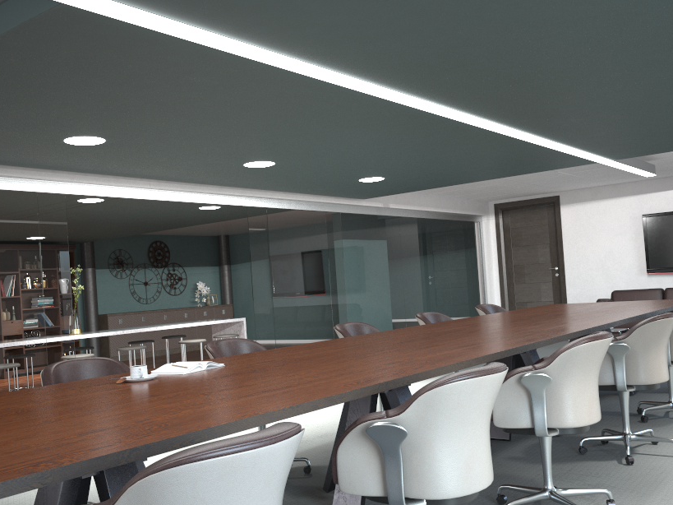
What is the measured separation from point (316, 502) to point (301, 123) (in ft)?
7.36

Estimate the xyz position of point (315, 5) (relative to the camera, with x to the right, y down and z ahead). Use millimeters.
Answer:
(-77, -886, 2646)

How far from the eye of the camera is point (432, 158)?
6.11 m

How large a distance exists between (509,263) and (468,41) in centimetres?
850

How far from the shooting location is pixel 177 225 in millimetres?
10291

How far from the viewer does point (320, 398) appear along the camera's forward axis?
6.76ft

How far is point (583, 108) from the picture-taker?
462cm

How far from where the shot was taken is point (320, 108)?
13.7 feet

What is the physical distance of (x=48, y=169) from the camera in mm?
5382

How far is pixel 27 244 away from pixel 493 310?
414 cm

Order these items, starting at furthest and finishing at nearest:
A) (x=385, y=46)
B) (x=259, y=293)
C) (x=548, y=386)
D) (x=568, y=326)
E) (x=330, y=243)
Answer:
(x=330, y=243)
(x=259, y=293)
(x=568, y=326)
(x=385, y=46)
(x=548, y=386)

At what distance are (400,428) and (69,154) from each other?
3.69 m

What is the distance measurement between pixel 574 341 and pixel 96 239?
1001 centimetres

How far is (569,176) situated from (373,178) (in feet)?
11.0

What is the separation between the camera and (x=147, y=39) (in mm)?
2868

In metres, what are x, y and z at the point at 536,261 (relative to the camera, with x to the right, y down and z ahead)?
(3.02, 0.13, 11.09)

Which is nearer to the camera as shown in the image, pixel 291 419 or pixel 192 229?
pixel 291 419

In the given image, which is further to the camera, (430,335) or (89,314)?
(89,314)

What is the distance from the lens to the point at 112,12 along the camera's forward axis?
2539 mm

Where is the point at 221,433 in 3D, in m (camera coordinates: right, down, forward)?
(-0.28, 0.44, 1.75)

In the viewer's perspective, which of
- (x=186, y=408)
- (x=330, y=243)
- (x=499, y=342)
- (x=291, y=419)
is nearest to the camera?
(x=186, y=408)

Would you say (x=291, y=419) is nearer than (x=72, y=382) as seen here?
No

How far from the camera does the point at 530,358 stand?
15.2 ft
